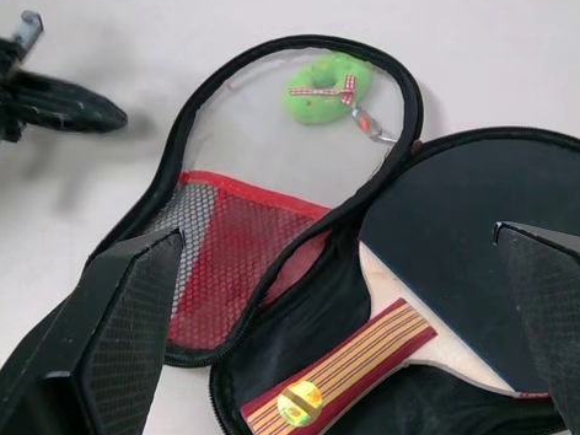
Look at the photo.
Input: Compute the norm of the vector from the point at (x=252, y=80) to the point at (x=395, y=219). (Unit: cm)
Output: 17.6
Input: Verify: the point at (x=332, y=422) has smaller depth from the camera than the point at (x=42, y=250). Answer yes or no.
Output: Yes.
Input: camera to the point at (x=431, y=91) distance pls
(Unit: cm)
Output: 36.3
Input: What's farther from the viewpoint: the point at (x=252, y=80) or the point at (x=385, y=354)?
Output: point at (x=252, y=80)
